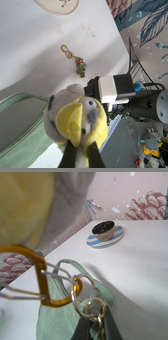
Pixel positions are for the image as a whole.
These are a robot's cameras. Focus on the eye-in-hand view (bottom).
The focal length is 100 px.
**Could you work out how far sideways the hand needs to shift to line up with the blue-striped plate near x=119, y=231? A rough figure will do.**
5 inches right

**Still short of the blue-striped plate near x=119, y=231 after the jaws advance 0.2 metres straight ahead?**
yes

